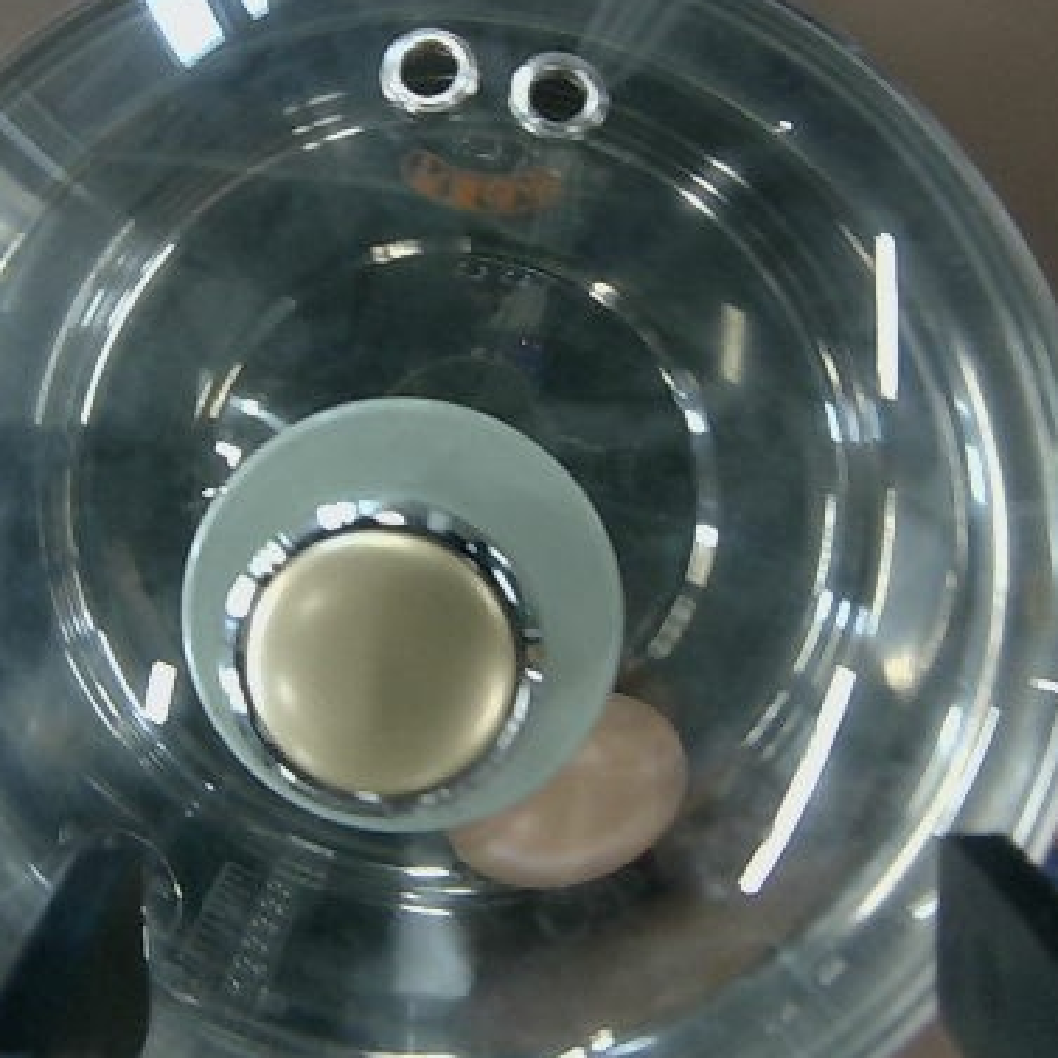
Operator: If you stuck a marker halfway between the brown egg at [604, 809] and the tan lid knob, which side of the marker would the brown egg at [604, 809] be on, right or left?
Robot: right
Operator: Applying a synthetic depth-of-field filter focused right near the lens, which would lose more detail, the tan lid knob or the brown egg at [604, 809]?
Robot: the brown egg
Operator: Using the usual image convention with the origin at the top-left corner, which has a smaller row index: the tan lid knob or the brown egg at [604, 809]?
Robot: the tan lid knob
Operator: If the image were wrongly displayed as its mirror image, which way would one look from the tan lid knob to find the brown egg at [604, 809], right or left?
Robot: left
